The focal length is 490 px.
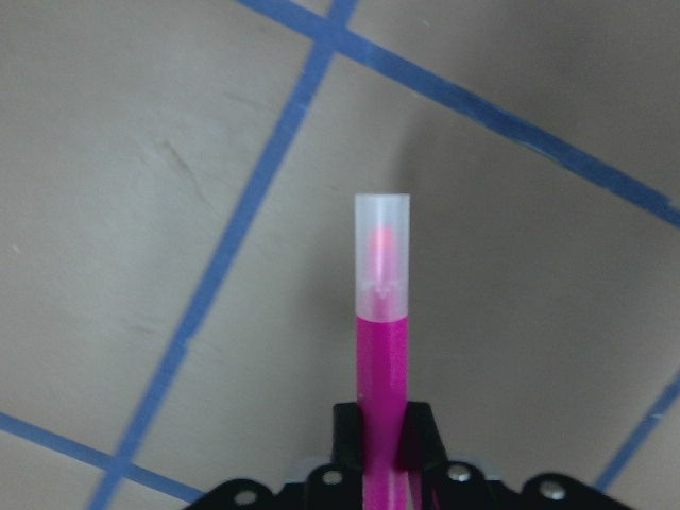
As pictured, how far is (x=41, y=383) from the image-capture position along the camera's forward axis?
24.5cm

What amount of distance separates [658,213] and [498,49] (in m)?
0.109

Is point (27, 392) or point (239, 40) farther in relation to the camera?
point (27, 392)

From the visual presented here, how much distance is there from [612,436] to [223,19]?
0.282 meters

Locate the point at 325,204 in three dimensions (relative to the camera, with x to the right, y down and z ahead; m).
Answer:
(-0.008, -0.024, 0.226)

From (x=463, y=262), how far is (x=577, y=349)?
7.6 cm

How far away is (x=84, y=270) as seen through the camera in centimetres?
23.0

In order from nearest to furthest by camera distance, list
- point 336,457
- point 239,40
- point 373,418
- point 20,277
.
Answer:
1. point 336,457
2. point 373,418
3. point 239,40
4. point 20,277

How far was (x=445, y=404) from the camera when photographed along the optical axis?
25.5 centimetres

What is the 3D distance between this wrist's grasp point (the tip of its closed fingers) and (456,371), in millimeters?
101

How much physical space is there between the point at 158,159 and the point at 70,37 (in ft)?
0.194

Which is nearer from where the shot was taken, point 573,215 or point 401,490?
point 401,490

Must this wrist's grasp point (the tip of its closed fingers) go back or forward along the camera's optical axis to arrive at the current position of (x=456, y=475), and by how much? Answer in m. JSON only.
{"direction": "back", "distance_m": 0.049}

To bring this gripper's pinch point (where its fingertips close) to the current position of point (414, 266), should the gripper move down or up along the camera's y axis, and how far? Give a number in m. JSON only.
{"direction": "up", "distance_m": 0.053}

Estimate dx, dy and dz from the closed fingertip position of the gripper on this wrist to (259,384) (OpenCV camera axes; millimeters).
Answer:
(-54, 7, 89)

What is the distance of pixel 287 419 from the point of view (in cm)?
25.5

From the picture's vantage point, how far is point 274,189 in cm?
22.4

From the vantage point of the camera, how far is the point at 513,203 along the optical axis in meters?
0.229

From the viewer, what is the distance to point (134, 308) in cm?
23.6

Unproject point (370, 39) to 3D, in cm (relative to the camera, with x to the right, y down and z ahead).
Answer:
(1.2, -9.2, 20.8)

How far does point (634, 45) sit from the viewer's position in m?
0.213

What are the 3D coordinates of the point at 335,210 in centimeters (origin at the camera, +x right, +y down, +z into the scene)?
(-0.4, -2.1, 22.7)

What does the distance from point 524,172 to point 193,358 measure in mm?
181

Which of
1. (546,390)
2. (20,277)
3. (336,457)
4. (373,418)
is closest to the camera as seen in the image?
(336,457)

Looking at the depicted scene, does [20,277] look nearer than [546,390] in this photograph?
Yes

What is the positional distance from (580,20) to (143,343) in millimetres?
247

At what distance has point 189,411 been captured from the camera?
0.252m
